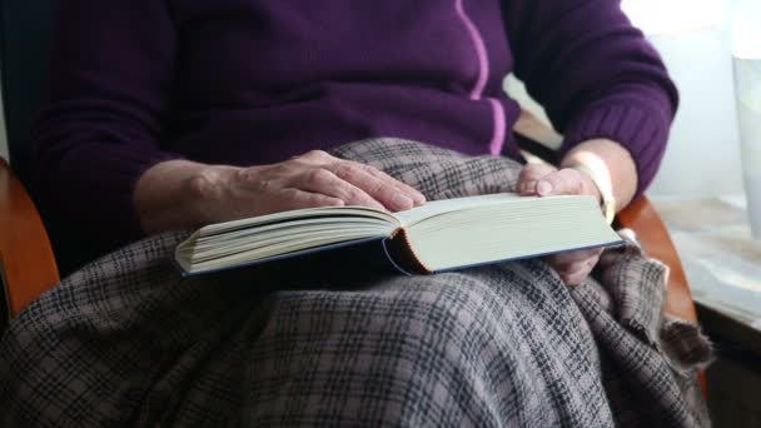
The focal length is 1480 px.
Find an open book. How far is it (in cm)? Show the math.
Location: (404, 234)
Edges: (179, 245), (603, 223)
Size in pixels = sqrt((603 - 179)**2 + (245 - 223)**2) = 425 px
Real size ~ 29.0 cm
Depth = focal length * real size / size in pixels = 1480 * 29.0 / 425 = 101.0 cm
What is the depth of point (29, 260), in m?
1.160
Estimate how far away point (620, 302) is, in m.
1.174
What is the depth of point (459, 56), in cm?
137.2
